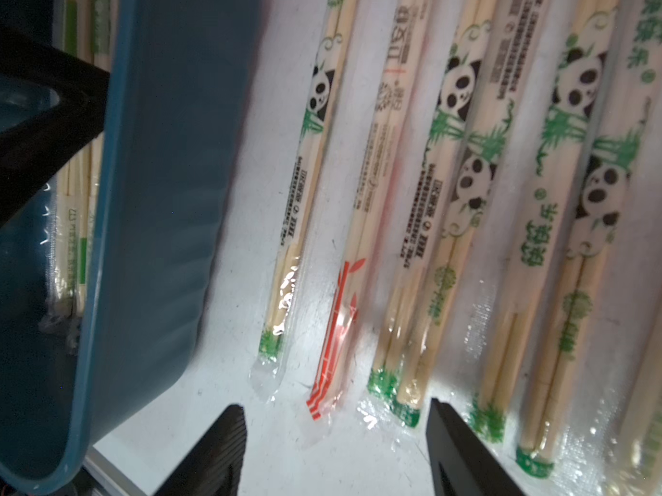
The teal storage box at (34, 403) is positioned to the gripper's left.
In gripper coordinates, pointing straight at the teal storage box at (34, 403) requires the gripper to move down.
